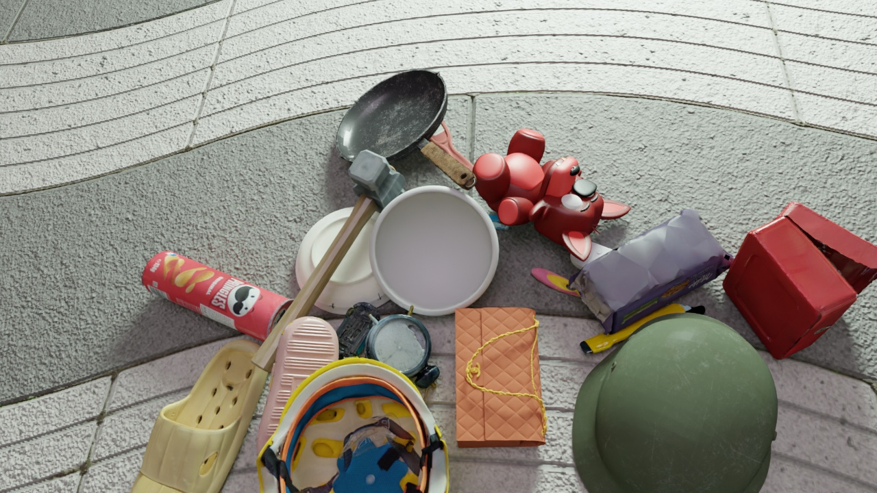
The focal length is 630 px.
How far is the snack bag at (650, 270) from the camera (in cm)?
82.1
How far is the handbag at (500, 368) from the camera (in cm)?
79.8
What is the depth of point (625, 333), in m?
0.81
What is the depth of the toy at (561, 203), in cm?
88.5
